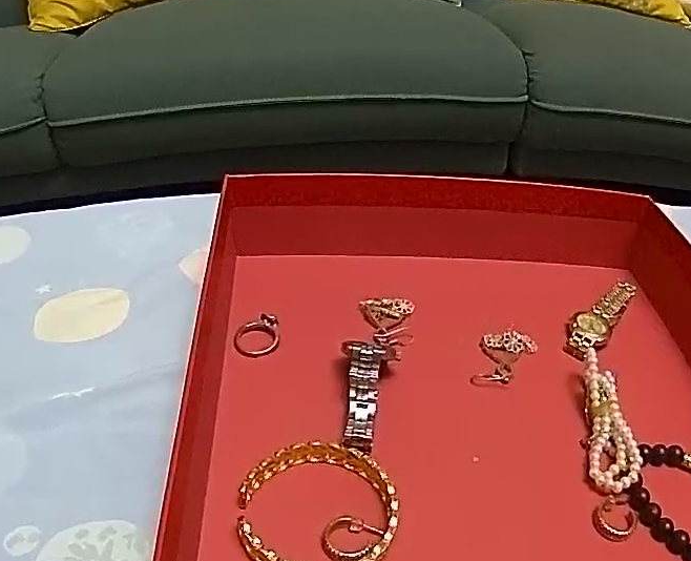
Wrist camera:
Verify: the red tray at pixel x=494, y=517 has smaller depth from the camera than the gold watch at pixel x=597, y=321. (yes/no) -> Yes
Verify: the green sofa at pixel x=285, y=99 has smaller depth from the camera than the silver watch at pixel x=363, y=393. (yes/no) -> No
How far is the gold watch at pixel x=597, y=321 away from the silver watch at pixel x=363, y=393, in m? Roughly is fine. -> It comes to 0.13 metres.
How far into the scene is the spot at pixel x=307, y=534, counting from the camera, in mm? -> About 207 millimetres.
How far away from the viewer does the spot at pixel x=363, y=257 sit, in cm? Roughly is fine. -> About 36 centimetres.
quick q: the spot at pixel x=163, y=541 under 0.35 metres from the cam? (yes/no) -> Yes
